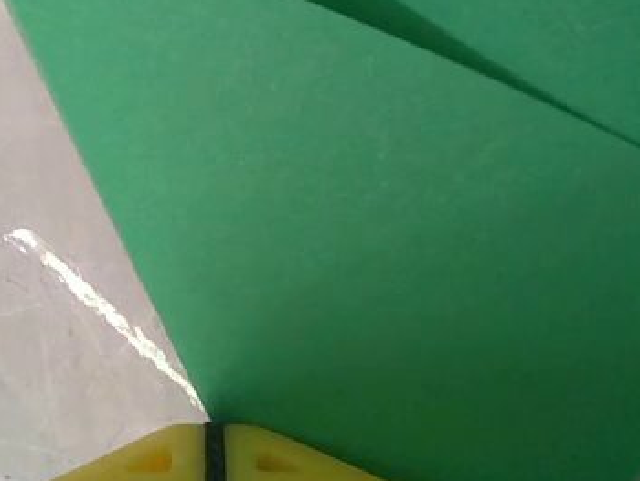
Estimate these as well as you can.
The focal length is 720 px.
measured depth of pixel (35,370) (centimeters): 11.3
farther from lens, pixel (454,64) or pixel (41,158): pixel (41,158)
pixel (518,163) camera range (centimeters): 6.5
